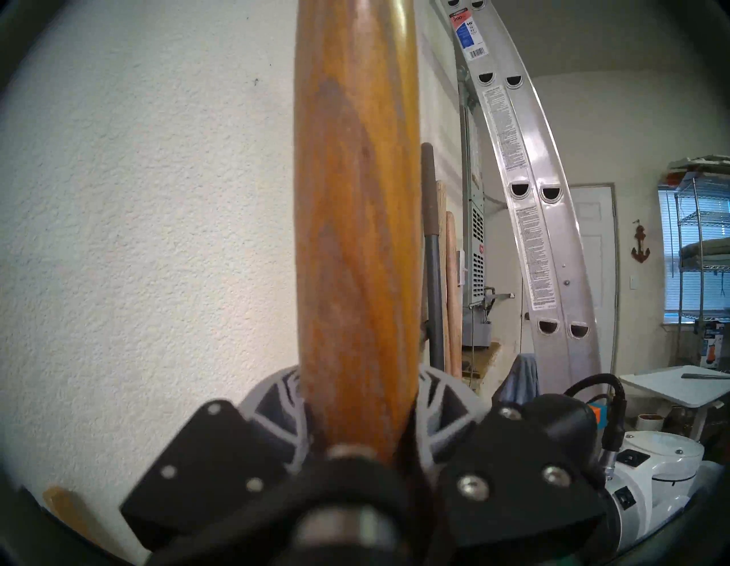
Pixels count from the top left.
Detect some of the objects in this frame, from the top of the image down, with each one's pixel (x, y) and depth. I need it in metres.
1. wooden tool handle: [357, 203], 0.074 m
2. white door: [593, 206], 2.141 m
3. aluminum ladder: [544, 224], 0.563 m
4. gray electrical panel: [474, 241], 1.373 m
5. wooden tool handle: [454, 307], 0.663 m
6. blue cloth: [520, 386], 1.036 m

